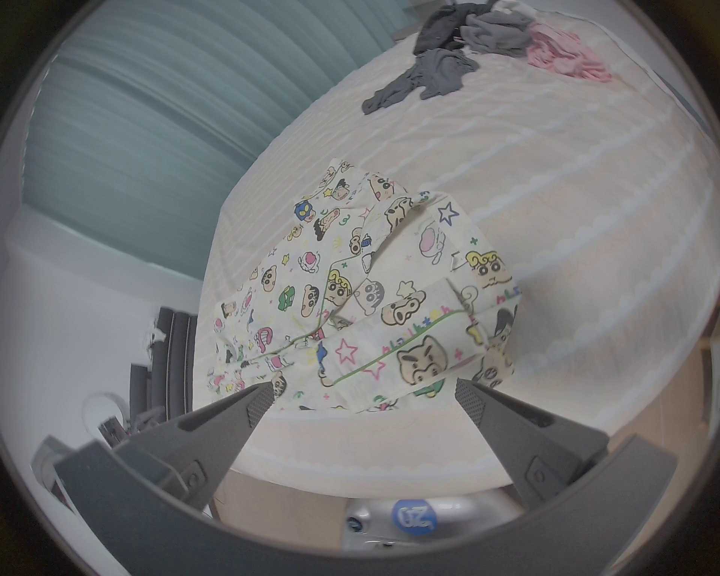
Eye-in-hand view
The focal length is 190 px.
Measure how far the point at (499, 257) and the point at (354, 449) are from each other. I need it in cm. 25.7 cm.
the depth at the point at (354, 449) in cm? 18.4 cm.
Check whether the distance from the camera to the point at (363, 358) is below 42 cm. Yep.
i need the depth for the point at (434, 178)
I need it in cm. 23.3 cm.
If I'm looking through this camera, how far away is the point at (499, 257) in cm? 16.3 cm.
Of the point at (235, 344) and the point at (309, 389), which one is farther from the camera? The point at (235, 344).
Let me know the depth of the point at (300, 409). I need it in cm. 23.8 cm.
